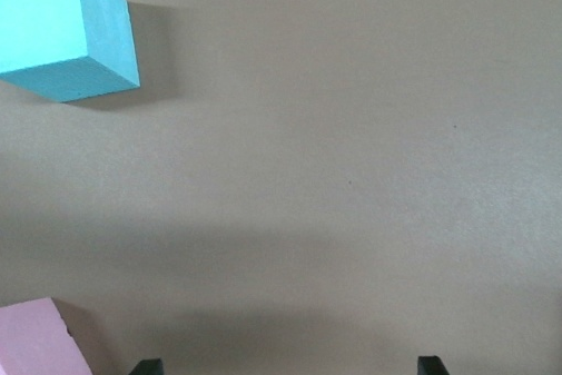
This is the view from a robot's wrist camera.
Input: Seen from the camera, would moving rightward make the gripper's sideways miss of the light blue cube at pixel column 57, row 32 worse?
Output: Yes.
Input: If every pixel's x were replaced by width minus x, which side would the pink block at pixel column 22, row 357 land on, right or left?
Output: Right.
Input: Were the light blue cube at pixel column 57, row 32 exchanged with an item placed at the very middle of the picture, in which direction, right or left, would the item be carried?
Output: Left.
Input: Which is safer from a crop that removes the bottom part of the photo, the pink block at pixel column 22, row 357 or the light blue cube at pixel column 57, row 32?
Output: The light blue cube.
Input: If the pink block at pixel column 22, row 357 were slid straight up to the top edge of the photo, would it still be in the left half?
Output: Yes.
